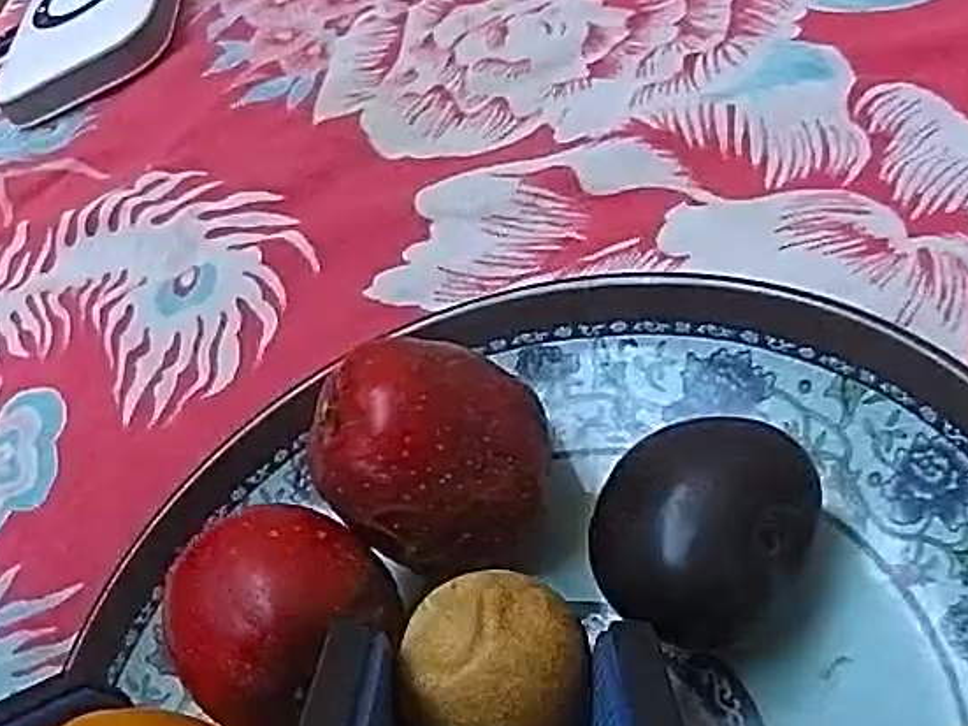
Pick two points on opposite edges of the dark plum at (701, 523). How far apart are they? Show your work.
Real size ≈ 2.5 cm
Endpoints: (615, 466), (789, 582)
Size in pixels = sqrt((789 - 615)^2 + (582 - 466)^2) = 209 px
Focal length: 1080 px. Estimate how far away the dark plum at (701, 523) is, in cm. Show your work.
Depth = focal length * real size / size in pixels = 1080 * 2.5 / 209 = 12.9 cm
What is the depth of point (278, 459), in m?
0.165
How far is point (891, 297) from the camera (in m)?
0.159
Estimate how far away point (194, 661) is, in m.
0.128
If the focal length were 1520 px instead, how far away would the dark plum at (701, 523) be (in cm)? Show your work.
Depth = focal length * real size / size in pixels = 1520 * 2.5 / 209 = 18.2 cm
